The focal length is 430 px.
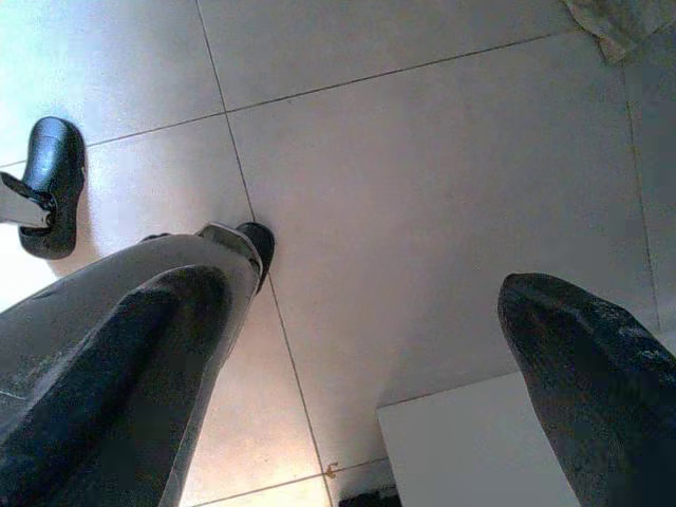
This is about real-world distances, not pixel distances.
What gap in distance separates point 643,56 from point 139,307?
787mm

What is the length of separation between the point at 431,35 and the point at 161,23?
37.9 centimetres

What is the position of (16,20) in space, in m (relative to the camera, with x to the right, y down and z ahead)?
(-0.434, -0.308, 0.580)

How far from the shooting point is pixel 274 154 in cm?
62.3

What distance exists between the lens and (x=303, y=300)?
66.0cm

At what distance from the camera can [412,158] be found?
0.634 meters

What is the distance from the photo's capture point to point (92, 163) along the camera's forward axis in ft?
2.014

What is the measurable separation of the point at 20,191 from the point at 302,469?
588 millimetres

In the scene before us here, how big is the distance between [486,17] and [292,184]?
0.367 metres

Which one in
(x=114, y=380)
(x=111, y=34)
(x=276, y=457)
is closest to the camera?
(x=114, y=380)

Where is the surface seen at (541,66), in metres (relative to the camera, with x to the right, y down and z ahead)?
(0.298, -0.268, 0.624)

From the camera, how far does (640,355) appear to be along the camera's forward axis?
0.206ft

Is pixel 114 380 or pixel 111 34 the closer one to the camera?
pixel 114 380

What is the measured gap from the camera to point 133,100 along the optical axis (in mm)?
605

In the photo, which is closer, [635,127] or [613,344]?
[613,344]

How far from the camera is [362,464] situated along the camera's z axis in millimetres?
712

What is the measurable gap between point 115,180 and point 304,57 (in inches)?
12.76

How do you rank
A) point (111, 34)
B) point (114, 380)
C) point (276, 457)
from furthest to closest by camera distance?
point (276, 457), point (111, 34), point (114, 380)

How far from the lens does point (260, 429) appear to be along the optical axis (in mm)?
693

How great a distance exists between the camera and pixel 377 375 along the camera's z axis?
2.240ft

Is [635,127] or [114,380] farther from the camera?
[635,127]

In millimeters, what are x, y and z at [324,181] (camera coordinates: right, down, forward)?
(-19, -100, 633)
